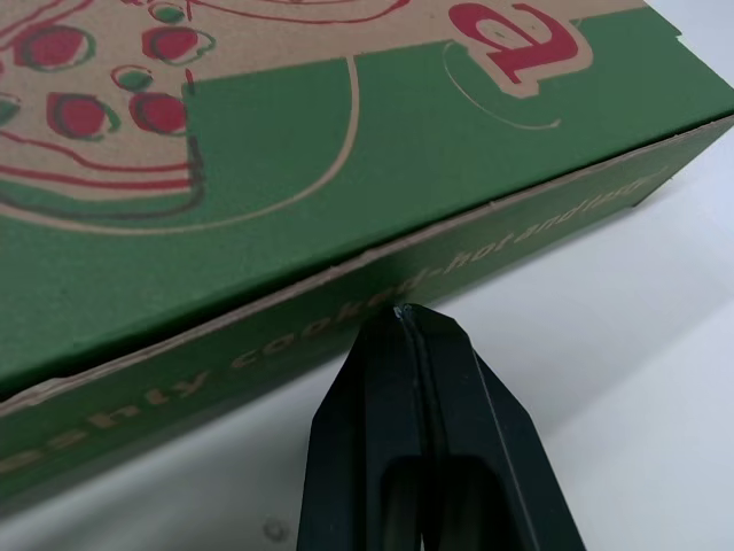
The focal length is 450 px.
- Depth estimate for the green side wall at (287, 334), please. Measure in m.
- The green side wall at (287, 334) appears at a camera distance of 0.084 m.
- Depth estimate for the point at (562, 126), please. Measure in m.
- The point at (562, 126) appears at a camera distance of 0.097 m.
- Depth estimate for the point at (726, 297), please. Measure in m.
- The point at (726, 297) appears at a camera distance of 0.151 m.
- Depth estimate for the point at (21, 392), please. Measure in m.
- The point at (21, 392) appears at a camera distance of 0.056 m.
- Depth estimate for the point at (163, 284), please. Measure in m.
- The point at (163, 284) appears at a camera distance of 0.062 m.
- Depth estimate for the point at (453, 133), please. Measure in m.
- The point at (453, 133) appears at a camera distance of 0.087 m.
